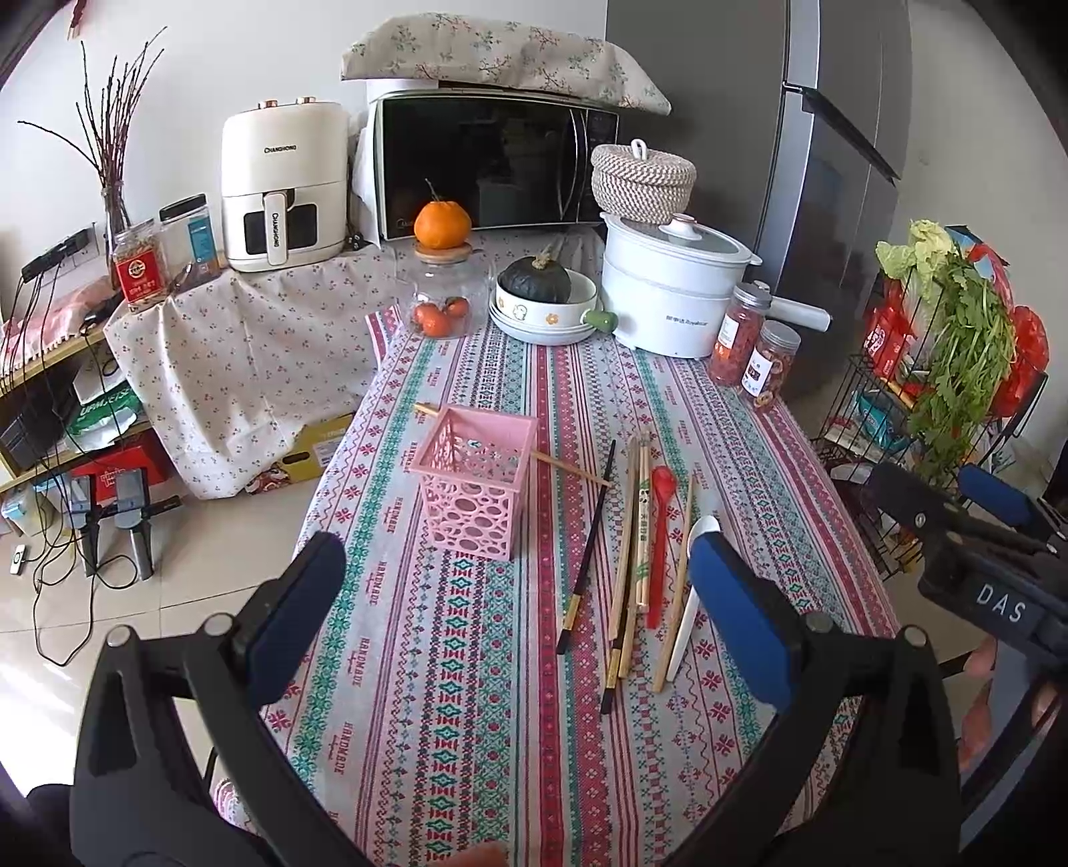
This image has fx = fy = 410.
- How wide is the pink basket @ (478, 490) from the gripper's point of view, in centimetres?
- Roughly 7.5 cm.
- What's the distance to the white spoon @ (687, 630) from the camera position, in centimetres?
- 26.9 cm.
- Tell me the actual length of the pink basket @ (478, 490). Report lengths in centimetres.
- I'd guess 11.7 cm.
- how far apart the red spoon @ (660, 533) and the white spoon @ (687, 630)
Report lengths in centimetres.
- They're about 10.3 cm apart.
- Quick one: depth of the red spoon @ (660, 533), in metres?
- 0.354 m.
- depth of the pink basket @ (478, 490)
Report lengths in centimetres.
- Approximately 27.3 cm.
